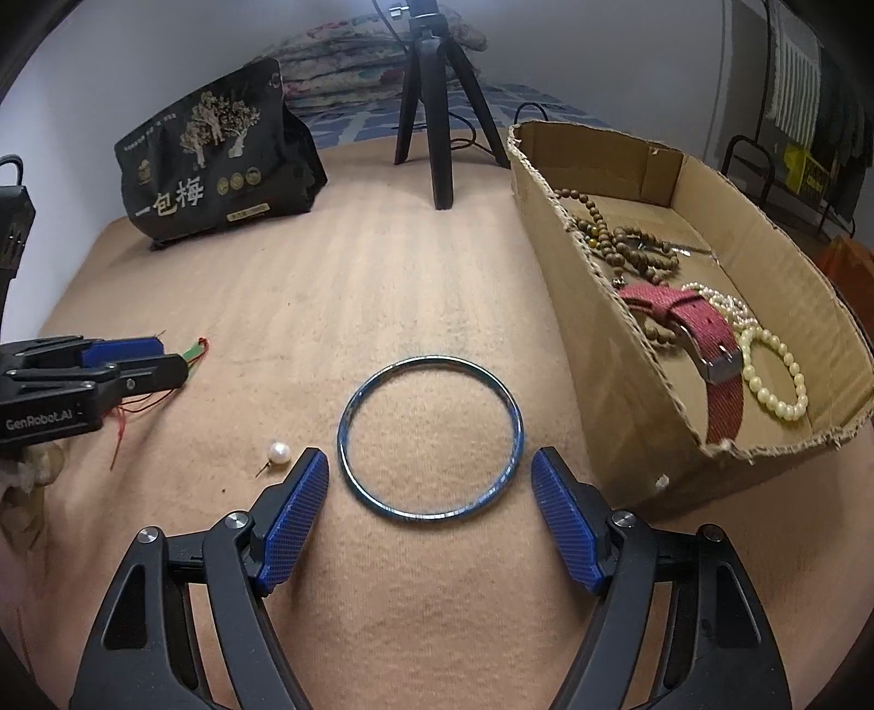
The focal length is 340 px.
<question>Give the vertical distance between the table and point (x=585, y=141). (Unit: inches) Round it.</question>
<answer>2in</answer>
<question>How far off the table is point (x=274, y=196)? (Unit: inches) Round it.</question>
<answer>1in</answer>
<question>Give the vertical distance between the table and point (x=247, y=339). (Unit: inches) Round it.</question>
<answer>0in</answer>
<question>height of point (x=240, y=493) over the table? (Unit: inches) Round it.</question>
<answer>0in</answer>
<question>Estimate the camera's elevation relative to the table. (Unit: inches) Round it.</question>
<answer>5in</answer>
